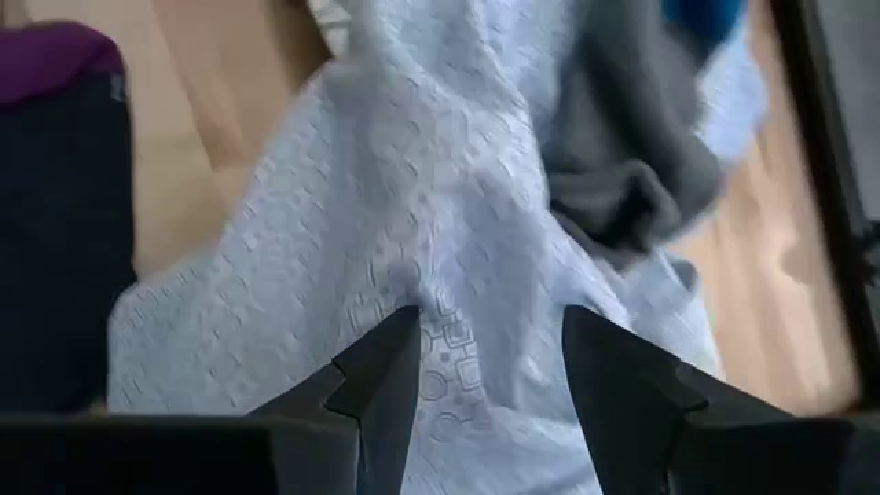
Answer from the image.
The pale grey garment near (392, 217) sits 1.4 inches from the gripper's fingertips.
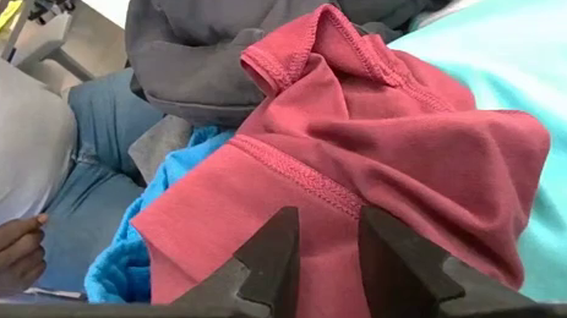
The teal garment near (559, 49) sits 4.3 inches from the gripper's fingertips.
